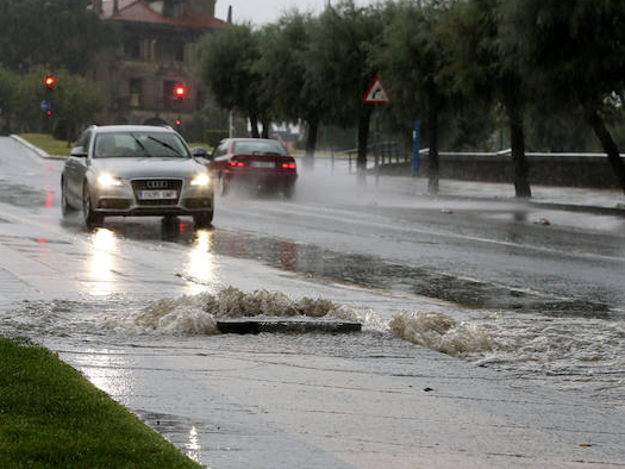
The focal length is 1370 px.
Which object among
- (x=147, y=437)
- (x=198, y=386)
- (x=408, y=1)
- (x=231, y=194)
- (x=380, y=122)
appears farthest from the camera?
(x=380, y=122)

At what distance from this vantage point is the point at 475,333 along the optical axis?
9363 mm

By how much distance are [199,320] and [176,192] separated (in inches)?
509

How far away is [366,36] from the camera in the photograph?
52.0m

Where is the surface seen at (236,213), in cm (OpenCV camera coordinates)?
(-152, -42, 2754)

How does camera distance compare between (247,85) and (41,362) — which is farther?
(247,85)

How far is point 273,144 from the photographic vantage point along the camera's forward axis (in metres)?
37.6

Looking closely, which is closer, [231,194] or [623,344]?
[623,344]

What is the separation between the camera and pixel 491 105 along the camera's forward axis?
38255 millimetres

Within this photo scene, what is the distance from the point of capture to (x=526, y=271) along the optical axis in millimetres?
15883

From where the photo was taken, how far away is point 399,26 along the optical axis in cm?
4401

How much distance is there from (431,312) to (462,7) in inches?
1063

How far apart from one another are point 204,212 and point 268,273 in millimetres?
7555

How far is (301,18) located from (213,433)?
180ft

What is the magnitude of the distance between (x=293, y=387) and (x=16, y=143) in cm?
7217

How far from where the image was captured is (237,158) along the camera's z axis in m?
36.3

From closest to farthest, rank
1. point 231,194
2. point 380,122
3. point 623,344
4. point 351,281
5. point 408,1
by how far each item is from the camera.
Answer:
point 623,344, point 351,281, point 231,194, point 408,1, point 380,122

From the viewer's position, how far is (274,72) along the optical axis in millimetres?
59356

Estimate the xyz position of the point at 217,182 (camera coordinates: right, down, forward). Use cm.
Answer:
(-267, -145, 3857)

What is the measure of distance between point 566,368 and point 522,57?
2494 centimetres

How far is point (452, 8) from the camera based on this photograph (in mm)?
37677

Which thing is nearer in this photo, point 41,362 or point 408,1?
point 41,362

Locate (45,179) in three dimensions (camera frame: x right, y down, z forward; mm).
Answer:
(-8625, -1788, 44572)
